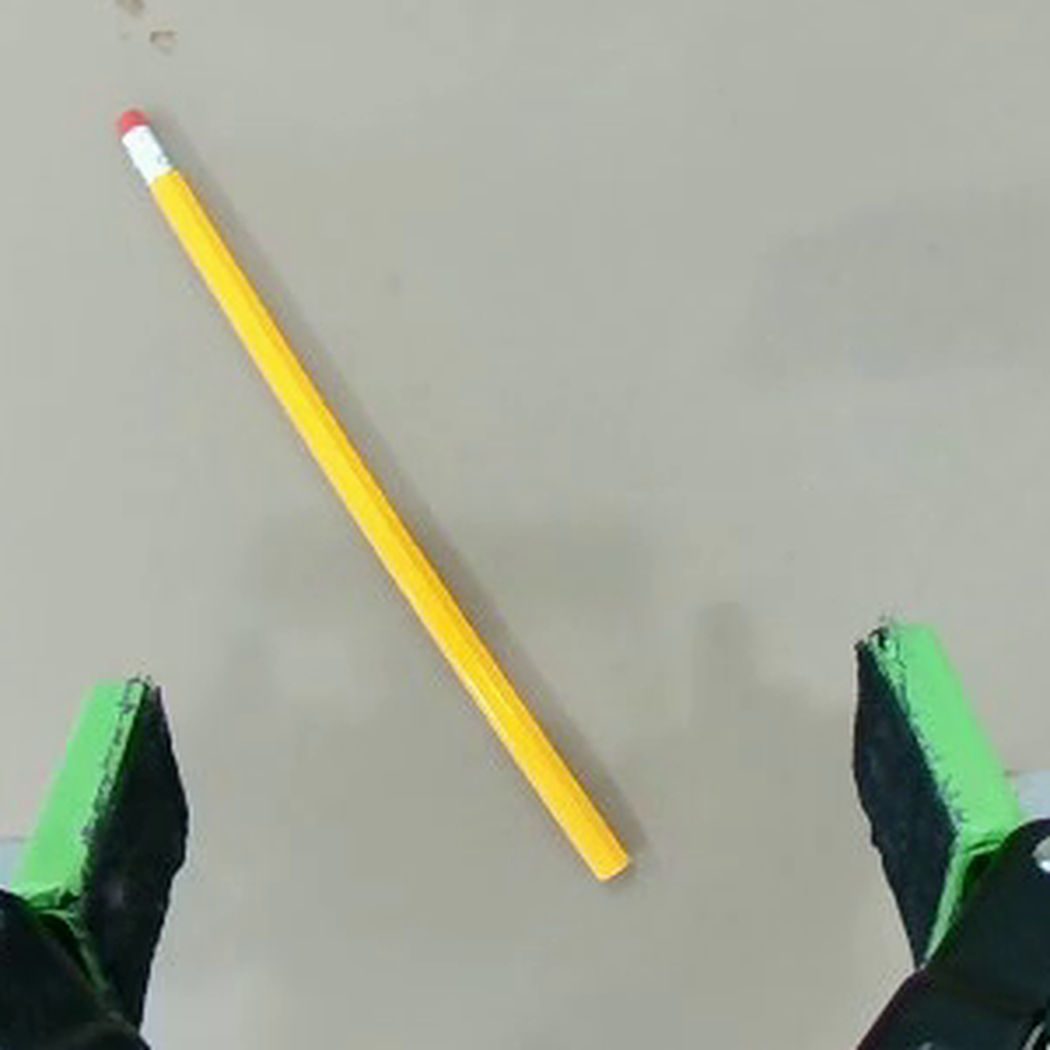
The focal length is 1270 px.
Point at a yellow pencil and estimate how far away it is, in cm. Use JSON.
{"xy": [376, 498], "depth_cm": 24.6}
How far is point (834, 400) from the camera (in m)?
0.239
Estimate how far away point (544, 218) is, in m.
0.251
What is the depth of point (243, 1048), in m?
0.244
